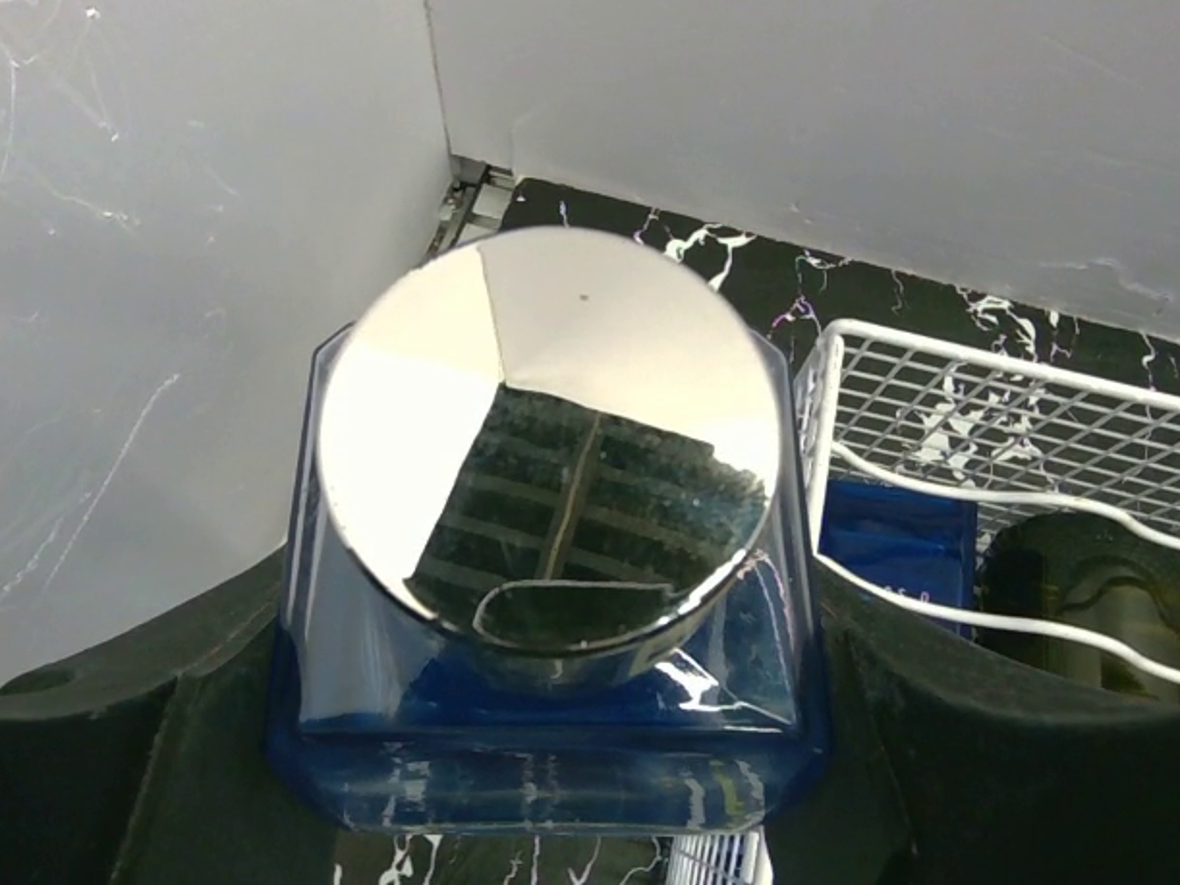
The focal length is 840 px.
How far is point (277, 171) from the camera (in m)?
0.31
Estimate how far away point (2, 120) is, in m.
0.19
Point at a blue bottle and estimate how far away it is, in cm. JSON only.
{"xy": [547, 661], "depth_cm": 7.1}
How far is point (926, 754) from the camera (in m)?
0.06
